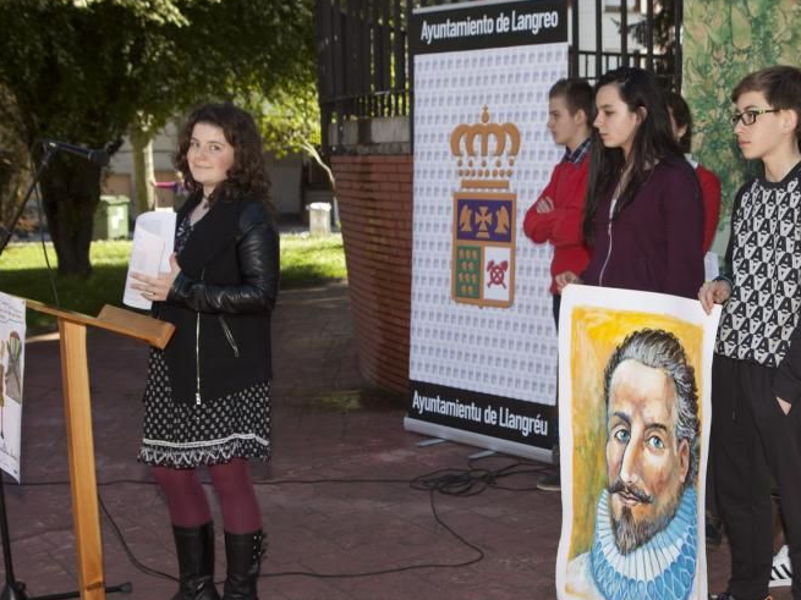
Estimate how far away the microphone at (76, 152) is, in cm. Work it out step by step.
Edges: (44, 144), (110, 160)
Actual size parallel to the image plane ~ 21.8 cm
Size in the image = sqrt((110 - 44)**2 + (160 - 144)**2) = 68 px
Focal length ~ 1210 px
Depth = focal length * actual size / size in the image = 1210 * 21.8 / 68 = 387.9 cm
